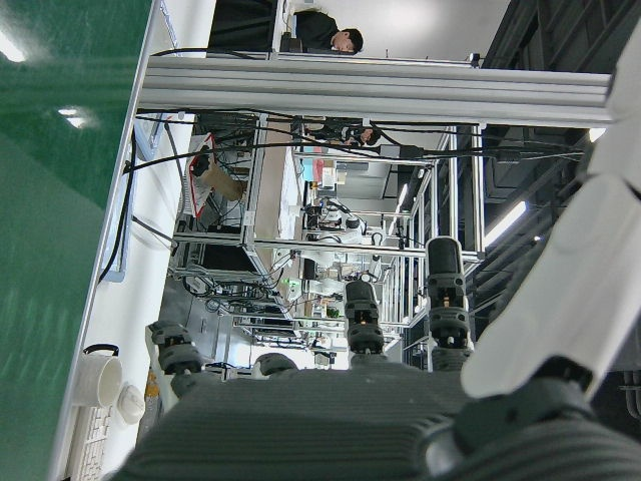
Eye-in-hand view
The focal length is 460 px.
Q: farther from camera: point x=426, y=68 than point x=508, y=385?
[a] Yes
[b] No
A: [a]
Q: Tell me the distance from the viewpoint to point x=89, y=246.
[a] 13.6 inches
[b] 6.4 inches
A: [a]
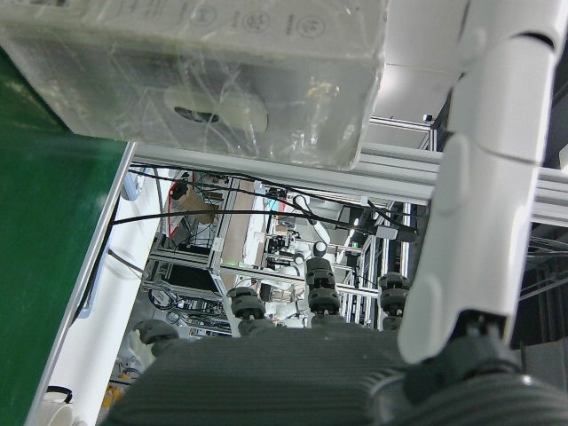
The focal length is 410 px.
Q: farther from camera: point x=119, y=314 than point x=266, y=19?
[a] No
[b] Yes
A: [b]
Q: Tell me the distance from the viewpoint to point x=467, y=412.
[a] 5.5 inches
[b] 2.7 inches
[c] 1.4 inches
[d] 11.0 inches
A: [b]
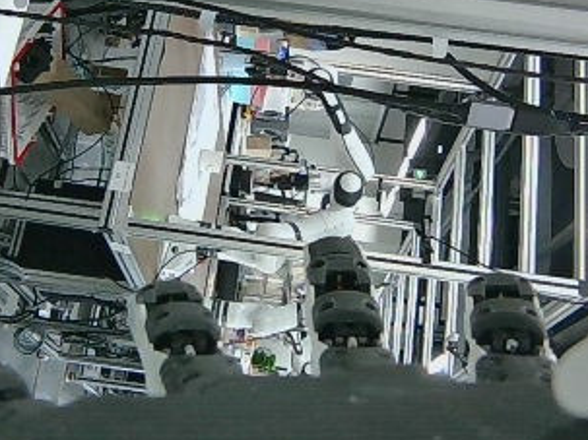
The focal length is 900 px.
Q: farther from camera: point x=579, y=4 than point x=196, y=406?
[a] Yes
[b] No
A: [a]
Q: Tell me the distance from the viewpoint to point x=571, y=35.
[a] 8.9 inches
[b] 18.5 inches
A: [b]
